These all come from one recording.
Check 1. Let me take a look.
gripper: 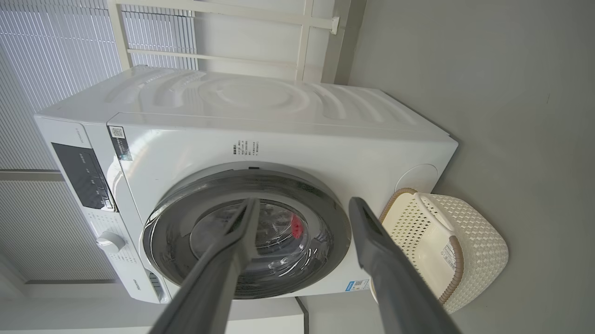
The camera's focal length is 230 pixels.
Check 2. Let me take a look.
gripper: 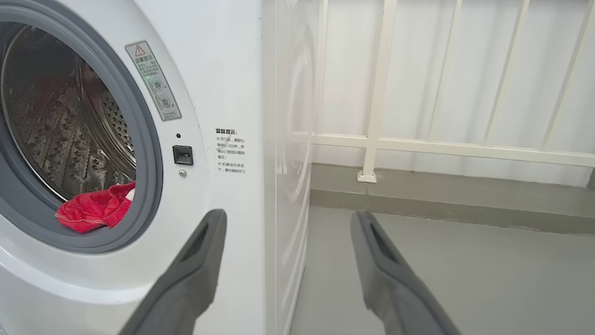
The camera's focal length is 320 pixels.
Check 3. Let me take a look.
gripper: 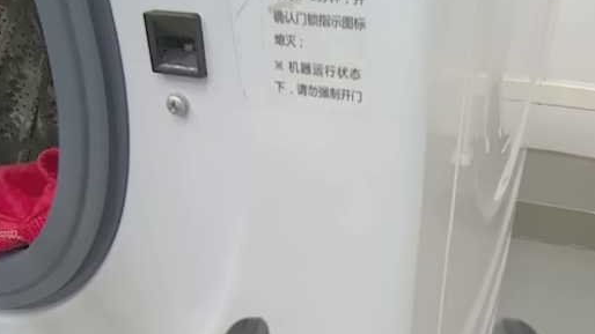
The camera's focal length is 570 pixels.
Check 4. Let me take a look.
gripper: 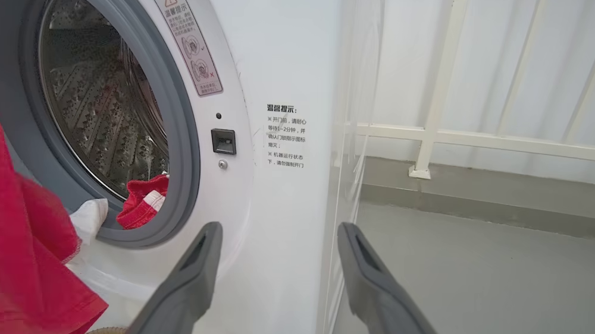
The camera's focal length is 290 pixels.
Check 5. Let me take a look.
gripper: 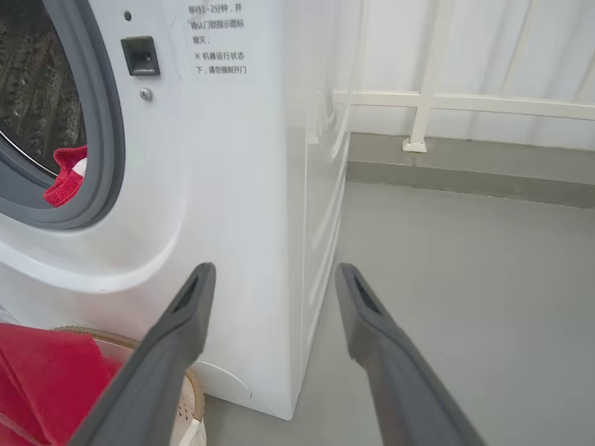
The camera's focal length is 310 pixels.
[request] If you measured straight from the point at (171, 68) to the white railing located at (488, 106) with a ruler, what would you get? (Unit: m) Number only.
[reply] 1.070
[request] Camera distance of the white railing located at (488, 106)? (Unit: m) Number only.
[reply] 0.993
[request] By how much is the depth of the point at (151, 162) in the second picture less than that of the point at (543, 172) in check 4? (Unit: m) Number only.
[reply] 0.797
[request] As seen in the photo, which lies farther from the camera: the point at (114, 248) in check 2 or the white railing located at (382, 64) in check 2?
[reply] white railing located at (382, 64) in check 2
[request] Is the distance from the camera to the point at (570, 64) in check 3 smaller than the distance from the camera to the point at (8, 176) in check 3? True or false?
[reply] False.
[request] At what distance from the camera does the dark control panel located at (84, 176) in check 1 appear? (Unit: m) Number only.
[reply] 0.425
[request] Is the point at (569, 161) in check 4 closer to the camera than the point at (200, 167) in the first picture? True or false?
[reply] False.
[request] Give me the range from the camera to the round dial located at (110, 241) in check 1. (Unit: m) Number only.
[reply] 0.521
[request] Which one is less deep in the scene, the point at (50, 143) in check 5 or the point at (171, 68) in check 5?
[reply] point at (171, 68) in check 5
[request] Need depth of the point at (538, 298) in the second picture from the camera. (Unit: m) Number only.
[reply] 0.816
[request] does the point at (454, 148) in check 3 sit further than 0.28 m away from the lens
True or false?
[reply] False.
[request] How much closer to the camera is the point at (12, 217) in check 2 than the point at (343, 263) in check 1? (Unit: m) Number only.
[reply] 0.275
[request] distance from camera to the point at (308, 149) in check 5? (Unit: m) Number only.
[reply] 0.223
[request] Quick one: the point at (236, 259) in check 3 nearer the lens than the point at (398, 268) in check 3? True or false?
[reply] False.
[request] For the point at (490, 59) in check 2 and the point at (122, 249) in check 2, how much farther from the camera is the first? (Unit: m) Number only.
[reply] 0.766
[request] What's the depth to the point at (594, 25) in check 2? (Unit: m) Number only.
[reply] 1.076
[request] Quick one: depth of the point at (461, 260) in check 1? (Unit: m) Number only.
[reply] 0.362
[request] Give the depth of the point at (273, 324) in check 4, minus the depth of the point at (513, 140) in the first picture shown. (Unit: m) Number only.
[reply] -0.097
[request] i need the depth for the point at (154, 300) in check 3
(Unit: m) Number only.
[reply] 0.287
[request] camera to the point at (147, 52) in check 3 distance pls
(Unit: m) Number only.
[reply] 0.231
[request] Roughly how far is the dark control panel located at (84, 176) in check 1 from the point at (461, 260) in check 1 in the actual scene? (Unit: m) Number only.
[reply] 0.696
